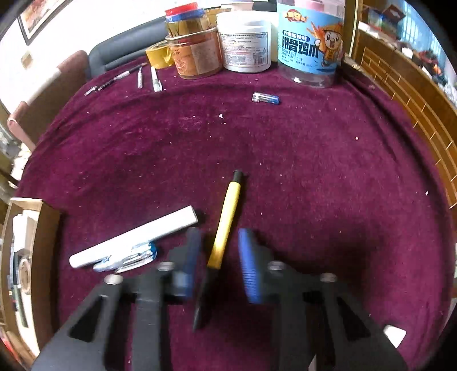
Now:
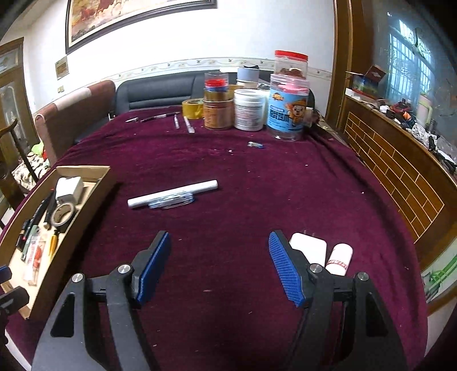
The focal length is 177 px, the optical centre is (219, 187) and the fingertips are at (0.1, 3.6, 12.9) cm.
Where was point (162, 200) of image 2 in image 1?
[107, 260]
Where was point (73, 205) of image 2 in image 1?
[29, 263]
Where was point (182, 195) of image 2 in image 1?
[135, 250]
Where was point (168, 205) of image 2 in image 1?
[120, 266]
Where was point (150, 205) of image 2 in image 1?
[96, 268]
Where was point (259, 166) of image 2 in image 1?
[276, 149]
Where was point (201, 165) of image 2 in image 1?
[170, 159]
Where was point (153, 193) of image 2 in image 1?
[99, 243]
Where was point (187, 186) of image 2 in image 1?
[143, 227]
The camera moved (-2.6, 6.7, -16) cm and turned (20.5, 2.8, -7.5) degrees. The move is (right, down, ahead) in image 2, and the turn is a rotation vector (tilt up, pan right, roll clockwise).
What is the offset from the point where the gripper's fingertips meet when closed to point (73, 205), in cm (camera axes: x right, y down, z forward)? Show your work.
Match in image 1: (29, 263)
Lens distortion: too large to triangulate
Estimated depth ≈ 21.8 cm
Right of the camera ≈ -24.3 cm
Down from the camera ≈ 3.1 cm
From the fingertips = (right, down, depth) - fingertips = (-24.3, 3.1, 21.8) - (0.1, 3.6, 12.9) = (-24.4, -0.5, 8.9) cm
Would the fingertips close on that exact spot? no
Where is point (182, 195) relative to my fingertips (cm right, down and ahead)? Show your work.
Match in image 1: (135, 250)
Lens distortion: noticeable, but triangulation still works here
Without the rotation = (135, 250) rotated by (-20.5, -2.8, 7.5) degrees = (90, 323)
Disparity in y = 323 - 195 = 128 px
Pixels from centre = 323 - 187 = 136 px
Depth = (focal length × move down - pixels from centre × move ahead) / disparity = (177 × 6.7 - 136 × (-16)) / 128 = (1185.9 - (-2176)) / 128 = 3361.9 / 128 = 26.3 cm
Right of the camera ≈ -5.7 cm
Down from the camera ≈ 1.2 cm
From the fingertips = (right, down, depth) - fingertips = (-5.7, 1.2, 26.3) - (0.1, 3.6, 12.9) = (-5.8, -2.4, 13.4) cm
Would the fingertips close on that exact spot? no
